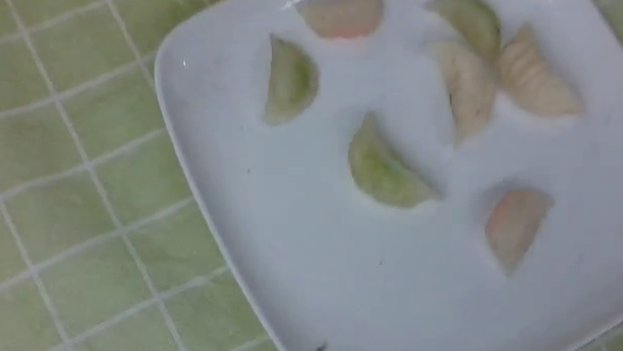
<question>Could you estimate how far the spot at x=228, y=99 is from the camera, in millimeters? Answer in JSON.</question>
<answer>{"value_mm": 479}</answer>
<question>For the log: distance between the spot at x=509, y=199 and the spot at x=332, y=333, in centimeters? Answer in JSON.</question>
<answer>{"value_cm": 11.7}</answer>
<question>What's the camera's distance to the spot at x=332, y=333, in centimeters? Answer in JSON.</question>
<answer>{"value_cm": 45.1}</answer>
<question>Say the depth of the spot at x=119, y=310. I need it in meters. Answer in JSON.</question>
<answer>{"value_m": 0.444}</answer>
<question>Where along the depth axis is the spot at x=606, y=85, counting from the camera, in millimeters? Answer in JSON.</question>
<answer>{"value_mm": 503}</answer>
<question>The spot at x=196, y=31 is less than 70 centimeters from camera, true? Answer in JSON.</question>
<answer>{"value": true}</answer>
